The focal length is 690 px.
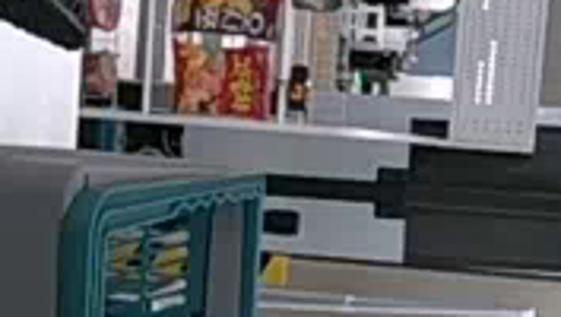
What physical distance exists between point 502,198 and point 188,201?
1188mm

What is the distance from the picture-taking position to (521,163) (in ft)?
4.929

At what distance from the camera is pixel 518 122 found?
59.58 inches

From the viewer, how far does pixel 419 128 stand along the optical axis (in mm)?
1695

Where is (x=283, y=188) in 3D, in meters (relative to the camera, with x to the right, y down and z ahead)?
(0.013, 0.069, 1.533)

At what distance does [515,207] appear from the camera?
143.7cm

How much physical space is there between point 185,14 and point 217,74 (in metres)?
0.147

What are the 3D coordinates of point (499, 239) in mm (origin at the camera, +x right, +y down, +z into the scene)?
(500, 184, 1510)

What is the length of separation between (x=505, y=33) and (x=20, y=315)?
1.433 meters

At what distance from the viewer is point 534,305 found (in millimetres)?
2165

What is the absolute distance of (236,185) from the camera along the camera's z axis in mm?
469

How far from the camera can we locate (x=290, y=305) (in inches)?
89.58

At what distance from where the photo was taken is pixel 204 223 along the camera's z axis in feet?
1.829

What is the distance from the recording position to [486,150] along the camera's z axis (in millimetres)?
1532

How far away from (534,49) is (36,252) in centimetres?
143.3

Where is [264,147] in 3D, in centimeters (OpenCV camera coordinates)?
(-4.4, -3.4, 234.8)

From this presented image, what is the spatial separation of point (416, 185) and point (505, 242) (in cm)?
25.4
